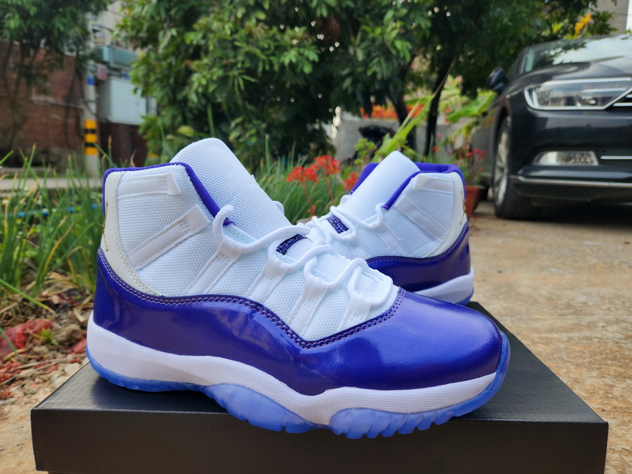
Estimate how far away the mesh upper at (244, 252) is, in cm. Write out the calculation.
Edges: (119, 169), (326, 337)
Real span ~ 18.0 cm
Span in the image = sqrt((326 - 119)**2 + (337 - 169)**2) = 267 px
Focal length ~ 420 px
Distance from the camera = focal length * real span / span in the image = 420 * 18.0 / 267 = 28.3 cm
